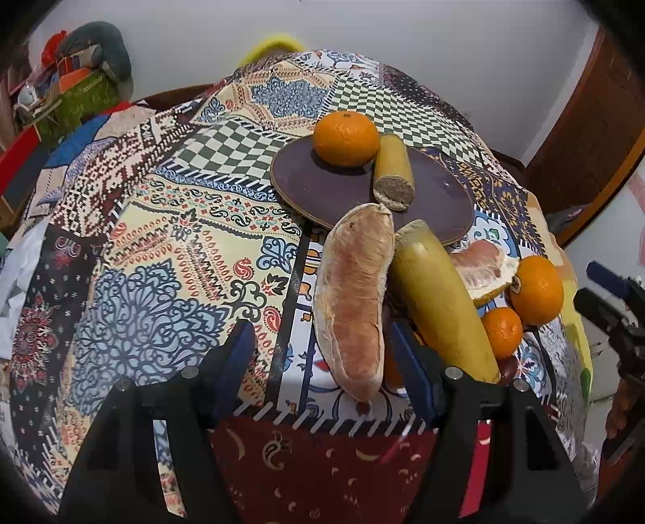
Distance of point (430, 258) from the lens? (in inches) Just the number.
4.7

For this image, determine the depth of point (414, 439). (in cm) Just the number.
10.5

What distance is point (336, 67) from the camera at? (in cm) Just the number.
38.4

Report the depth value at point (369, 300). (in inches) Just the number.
4.9

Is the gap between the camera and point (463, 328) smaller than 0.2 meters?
yes

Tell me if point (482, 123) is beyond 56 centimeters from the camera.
yes

